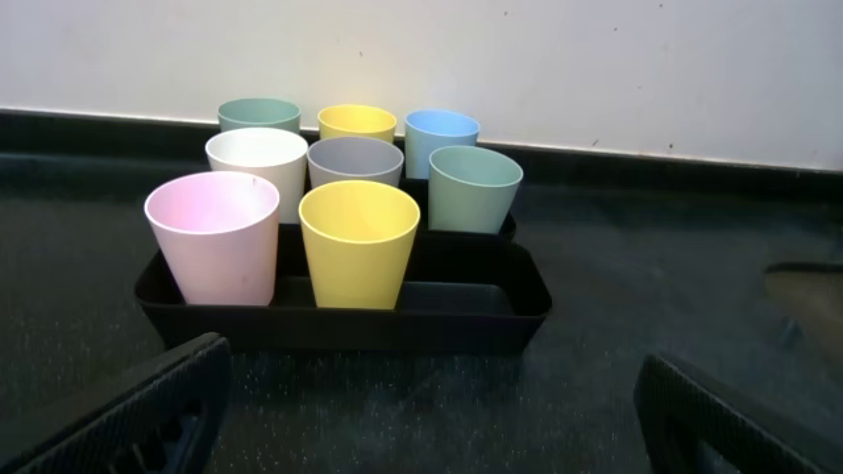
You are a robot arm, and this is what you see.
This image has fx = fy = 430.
<question>Assess: is the yellow cup at column 358, row 215 narrow enough for a finger spread of 0.1 m?
(A) No
(B) Yes</question>
<answer>B</answer>
<question>Taking the yellow cup at column 358, row 215 as the fixed target, in which direction, right or left, must the pink cup at column 212, row 211 travel within the frame?
(A) right
(B) left</question>
<answer>A</answer>
<question>Given the location of the white cup at column 261, row 152, what camera-frame translation (left/right, up/down, forward/back) would bring the yellow cup at column 358, row 215 to it?
(A) right: 0.091 m, then down: 0.057 m, then forward: 0.060 m
(B) right: 0.091 m, then up: 0.057 m, then forward: 0.060 m
(C) left: 0.091 m, then down: 0.057 m, then forward: 0.060 m
(D) left: 0.091 m, then up: 0.057 m, then forward: 0.060 m</question>
<answer>D</answer>
